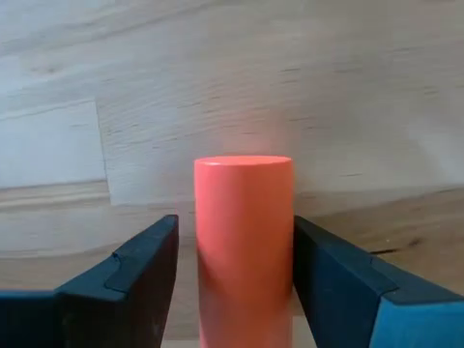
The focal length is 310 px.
the red cylinder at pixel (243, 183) distance from fingertips (cm): 3.7
